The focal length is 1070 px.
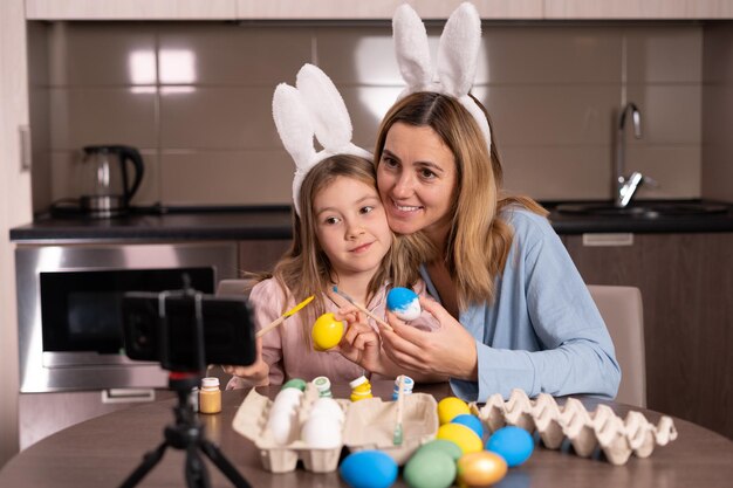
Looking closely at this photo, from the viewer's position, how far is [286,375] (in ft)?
6.77

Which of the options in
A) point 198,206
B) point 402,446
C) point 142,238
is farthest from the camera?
point 198,206

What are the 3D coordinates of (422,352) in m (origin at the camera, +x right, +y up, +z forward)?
(0.08, -0.16, 1.56)

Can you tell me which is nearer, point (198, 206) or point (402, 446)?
point (402, 446)

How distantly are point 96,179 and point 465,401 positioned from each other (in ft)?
6.79

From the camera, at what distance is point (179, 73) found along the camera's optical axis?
11.6ft

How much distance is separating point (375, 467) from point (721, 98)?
2.65 meters

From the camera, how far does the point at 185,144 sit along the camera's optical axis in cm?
356

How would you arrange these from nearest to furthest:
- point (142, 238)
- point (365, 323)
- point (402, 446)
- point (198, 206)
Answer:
point (402, 446)
point (365, 323)
point (142, 238)
point (198, 206)

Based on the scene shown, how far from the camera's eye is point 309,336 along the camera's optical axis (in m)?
2.03

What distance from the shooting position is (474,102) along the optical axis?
1.92 metres

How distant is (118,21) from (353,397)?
7.84 feet

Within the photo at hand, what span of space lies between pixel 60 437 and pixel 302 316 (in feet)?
2.12

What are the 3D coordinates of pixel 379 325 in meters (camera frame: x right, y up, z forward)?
(0.02, -0.12, 1.58)

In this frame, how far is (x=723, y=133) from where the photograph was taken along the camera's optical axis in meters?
3.48

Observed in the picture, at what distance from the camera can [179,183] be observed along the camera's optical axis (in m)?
3.58

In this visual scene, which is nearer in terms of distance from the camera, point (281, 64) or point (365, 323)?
point (365, 323)

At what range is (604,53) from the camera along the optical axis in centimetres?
359

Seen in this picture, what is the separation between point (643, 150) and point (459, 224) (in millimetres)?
1951

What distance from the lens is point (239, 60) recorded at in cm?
354

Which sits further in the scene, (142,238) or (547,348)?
(142,238)

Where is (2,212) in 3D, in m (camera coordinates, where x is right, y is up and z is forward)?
(-1.03, 0.09, 3.03)

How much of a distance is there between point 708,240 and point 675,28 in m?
0.87
